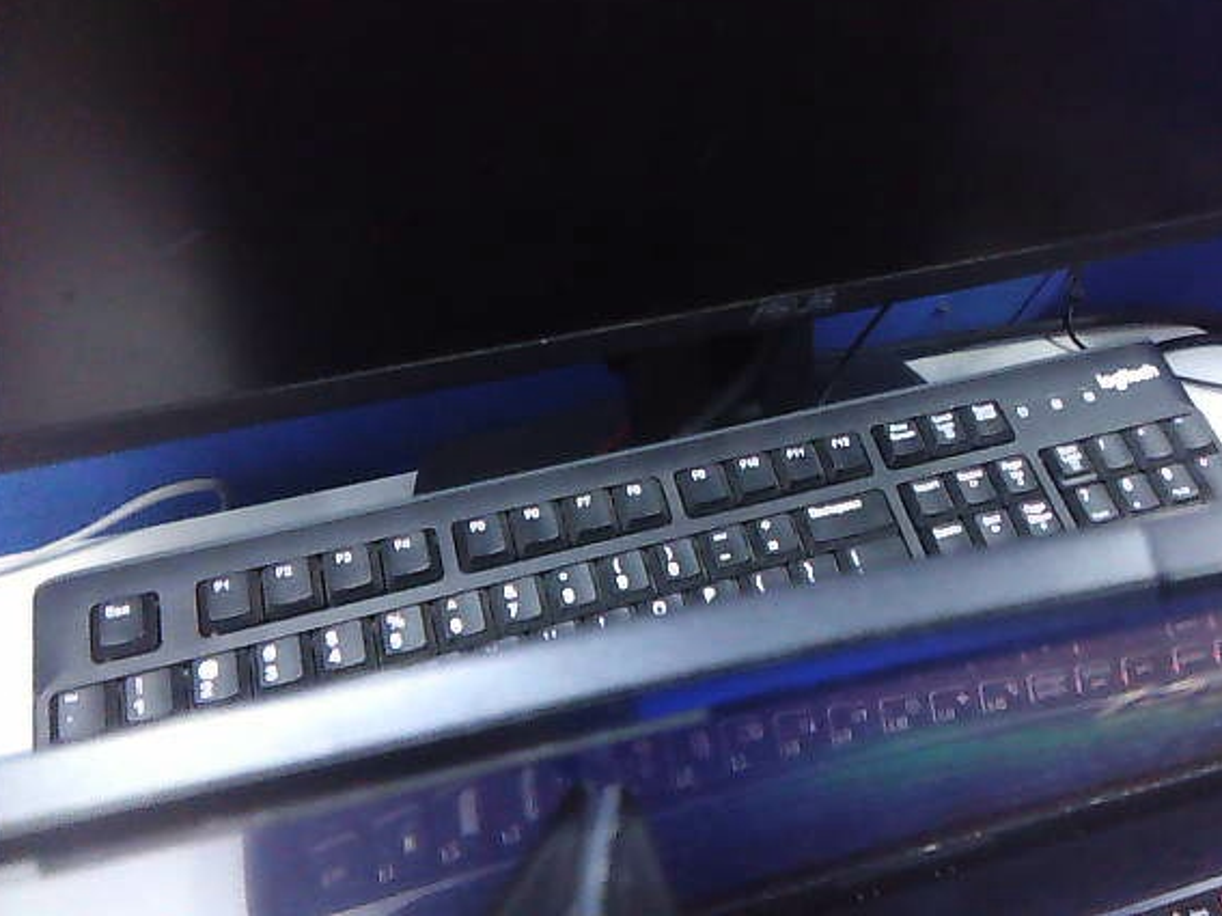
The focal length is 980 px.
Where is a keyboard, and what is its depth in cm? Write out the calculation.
Position in the image: (889, 483)
Edge pixels: (34, 684), (1209, 425)
Size in the image = √((1209 − 34)² + (684 − 425)²) = 1203 px
True size ≈ 43.9 cm
Depth = focal length × true size ÷ size in the image = 980 × 43.9 ÷ 1203 = 35.8 cm
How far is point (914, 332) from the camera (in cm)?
54.2
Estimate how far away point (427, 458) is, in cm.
46.3
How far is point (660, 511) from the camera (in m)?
0.357
